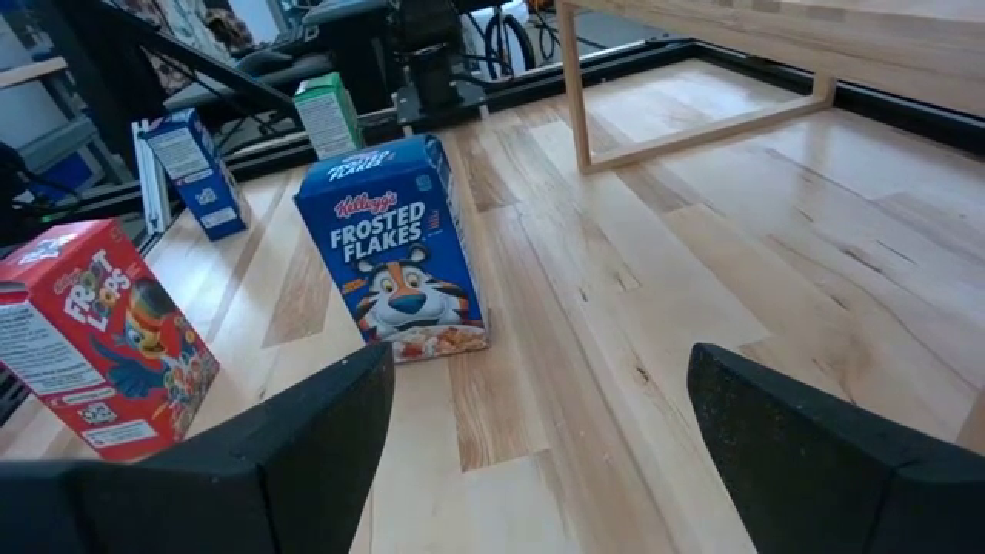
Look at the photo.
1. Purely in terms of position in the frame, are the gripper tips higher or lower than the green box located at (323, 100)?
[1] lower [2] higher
1
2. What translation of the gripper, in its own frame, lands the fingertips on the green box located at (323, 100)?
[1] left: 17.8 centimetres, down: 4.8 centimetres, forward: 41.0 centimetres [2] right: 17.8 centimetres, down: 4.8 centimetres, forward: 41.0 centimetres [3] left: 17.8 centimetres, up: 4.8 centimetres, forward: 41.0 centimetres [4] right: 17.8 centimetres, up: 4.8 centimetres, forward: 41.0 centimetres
3
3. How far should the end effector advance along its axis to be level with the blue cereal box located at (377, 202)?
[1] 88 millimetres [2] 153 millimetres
2
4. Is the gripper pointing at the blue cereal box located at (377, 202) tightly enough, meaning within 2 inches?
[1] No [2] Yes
1
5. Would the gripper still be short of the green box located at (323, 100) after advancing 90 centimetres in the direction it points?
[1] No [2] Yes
1
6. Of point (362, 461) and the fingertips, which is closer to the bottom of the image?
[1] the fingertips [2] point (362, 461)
2
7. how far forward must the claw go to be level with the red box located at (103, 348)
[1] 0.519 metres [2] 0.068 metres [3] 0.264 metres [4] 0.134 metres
4
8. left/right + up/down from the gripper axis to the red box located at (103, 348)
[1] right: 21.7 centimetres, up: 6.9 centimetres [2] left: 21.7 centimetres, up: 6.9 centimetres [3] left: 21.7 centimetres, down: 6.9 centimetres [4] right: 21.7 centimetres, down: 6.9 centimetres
3
